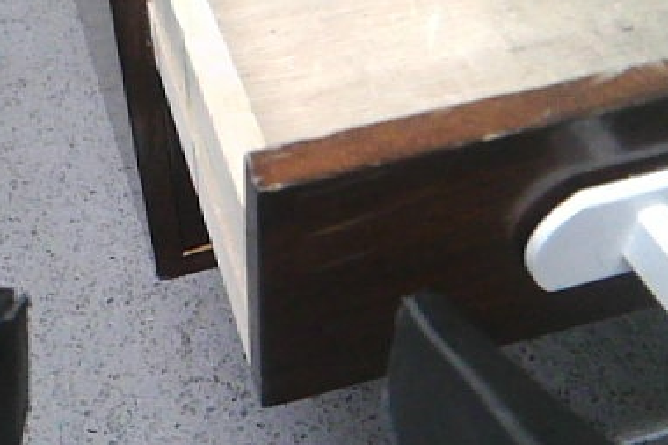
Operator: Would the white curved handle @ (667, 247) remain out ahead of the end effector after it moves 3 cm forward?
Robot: Yes.
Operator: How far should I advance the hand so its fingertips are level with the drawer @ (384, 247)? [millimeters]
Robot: 51 mm.
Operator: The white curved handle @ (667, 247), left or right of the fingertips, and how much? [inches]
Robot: Right by 3 in.
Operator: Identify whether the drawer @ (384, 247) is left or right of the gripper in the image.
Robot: Right.
